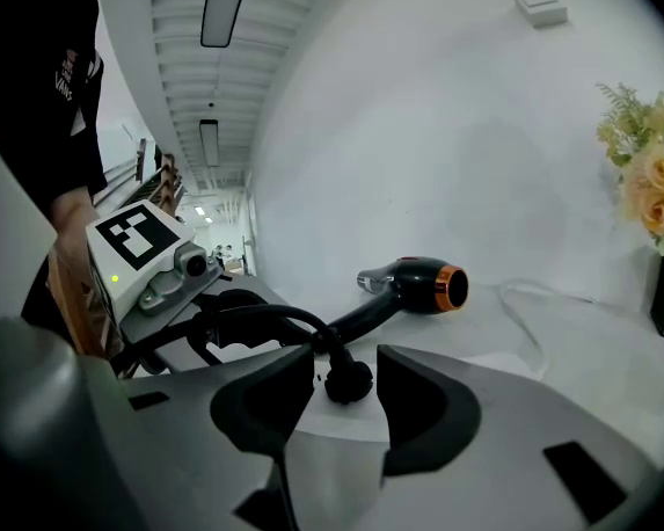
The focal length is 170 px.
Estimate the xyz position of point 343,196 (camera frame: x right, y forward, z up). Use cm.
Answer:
(4.6, 68.9, 28.5)

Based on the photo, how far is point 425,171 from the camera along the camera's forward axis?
1.222ft

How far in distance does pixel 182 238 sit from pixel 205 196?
5.752 metres

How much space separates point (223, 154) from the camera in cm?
283.7

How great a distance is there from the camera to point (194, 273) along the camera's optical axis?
0.131 meters

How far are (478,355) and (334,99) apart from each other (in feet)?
3.211

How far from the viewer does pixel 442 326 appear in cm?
21.9

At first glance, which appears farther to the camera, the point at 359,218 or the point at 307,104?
the point at 307,104

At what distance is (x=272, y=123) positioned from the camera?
4.665 feet

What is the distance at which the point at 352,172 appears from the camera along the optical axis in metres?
0.610

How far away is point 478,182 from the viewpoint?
275 millimetres

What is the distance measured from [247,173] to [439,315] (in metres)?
4.137

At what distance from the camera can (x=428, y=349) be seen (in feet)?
0.596

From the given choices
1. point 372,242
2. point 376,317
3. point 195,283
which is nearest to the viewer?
point 195,283

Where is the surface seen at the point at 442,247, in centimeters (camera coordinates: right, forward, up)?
(27.1, 38.3, 4.3)

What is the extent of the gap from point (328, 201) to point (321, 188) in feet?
0.316

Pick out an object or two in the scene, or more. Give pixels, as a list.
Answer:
- black plug (349, 383)

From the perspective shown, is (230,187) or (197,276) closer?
(197,276)
